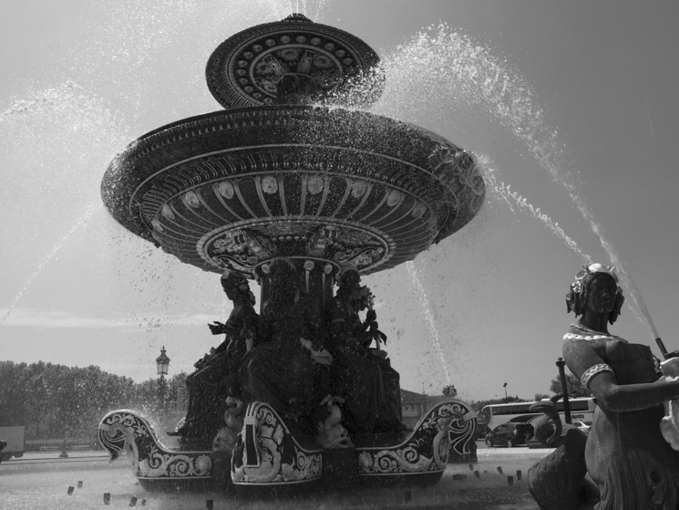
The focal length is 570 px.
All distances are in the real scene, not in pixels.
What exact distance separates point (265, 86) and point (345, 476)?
21.2 feet

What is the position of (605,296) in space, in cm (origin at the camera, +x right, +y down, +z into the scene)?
(135, 21, 288)

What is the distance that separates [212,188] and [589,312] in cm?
523

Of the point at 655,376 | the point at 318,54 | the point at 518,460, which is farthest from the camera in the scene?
the point at 518,460

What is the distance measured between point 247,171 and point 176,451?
3490mm

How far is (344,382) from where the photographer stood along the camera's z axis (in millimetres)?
7294

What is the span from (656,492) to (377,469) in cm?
457

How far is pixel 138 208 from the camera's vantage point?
8088mm

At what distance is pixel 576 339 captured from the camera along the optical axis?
9.16 ft

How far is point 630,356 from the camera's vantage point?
2674 mm

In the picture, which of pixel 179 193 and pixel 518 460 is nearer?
pixel 179 193

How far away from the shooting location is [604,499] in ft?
8.58

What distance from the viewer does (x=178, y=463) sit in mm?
6727

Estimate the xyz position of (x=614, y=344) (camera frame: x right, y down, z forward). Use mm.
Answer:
(1306, 423, 2702)

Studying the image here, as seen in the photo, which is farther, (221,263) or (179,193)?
(221,263)

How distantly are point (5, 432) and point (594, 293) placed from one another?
2831cm

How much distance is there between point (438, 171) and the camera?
7.22 m

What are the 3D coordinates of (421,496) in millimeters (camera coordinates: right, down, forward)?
(887, 2614, 6166)

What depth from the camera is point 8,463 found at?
53.0 feet

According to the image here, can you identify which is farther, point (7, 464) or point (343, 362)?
point (7, 464)

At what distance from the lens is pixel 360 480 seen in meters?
6.68

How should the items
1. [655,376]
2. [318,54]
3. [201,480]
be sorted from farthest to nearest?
1. [318,54]
2. [201,480]
3. [655,376]

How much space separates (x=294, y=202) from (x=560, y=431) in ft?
16.4
